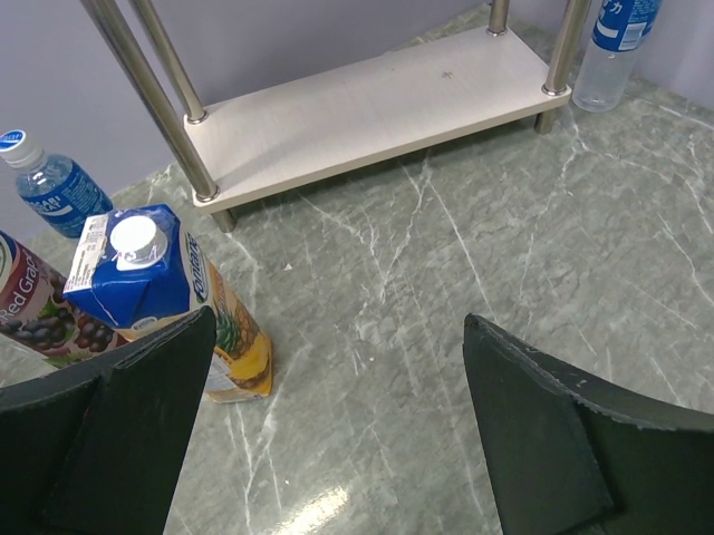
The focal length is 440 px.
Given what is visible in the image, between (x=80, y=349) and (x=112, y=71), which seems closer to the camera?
(x=80, y=349)

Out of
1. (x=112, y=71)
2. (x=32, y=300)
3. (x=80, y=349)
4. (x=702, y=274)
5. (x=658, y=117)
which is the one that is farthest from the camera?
(x=658, y=117)

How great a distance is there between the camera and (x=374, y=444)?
1.358 ft

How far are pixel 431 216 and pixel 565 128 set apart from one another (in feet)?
0.809

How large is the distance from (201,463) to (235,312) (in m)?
0.169

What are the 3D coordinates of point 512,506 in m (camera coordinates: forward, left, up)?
(0.102, -0.037, -0.056)

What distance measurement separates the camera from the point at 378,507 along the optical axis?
1.260 feet

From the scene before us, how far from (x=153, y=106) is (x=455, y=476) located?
447 millimetres

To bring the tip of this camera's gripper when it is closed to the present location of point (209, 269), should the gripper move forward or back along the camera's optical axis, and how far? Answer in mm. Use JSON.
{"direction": "forward", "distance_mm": 182}

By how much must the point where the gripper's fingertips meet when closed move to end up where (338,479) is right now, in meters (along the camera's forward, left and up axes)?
(0.251, 0.010, -0.176)

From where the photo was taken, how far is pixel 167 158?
2.193 feet

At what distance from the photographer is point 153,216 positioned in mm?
286

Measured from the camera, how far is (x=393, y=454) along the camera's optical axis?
1.334 feet

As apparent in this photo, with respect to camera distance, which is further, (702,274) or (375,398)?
(702,274)

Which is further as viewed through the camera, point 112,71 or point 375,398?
point 112,71

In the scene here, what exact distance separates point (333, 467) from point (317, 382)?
0.277 feet

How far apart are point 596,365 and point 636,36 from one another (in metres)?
0.406

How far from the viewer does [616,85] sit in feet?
1.934

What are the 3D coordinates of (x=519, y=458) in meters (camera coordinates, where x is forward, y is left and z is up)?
(0.098, -0.037, -0.043)

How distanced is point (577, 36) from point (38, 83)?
0.637 m

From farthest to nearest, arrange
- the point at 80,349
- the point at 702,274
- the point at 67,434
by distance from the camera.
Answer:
the point at 702,274
the point at 80,349
the point at 67,434

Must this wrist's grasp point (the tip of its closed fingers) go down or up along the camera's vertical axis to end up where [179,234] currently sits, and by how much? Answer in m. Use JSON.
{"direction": "up", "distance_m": 0.042}

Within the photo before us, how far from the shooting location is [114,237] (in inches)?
10.71

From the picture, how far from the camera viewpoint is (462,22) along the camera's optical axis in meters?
0.793

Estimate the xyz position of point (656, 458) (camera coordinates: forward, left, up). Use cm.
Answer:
(5.3, -3.7, -2.3)

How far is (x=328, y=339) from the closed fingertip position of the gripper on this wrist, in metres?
0.335

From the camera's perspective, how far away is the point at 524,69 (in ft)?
1.947
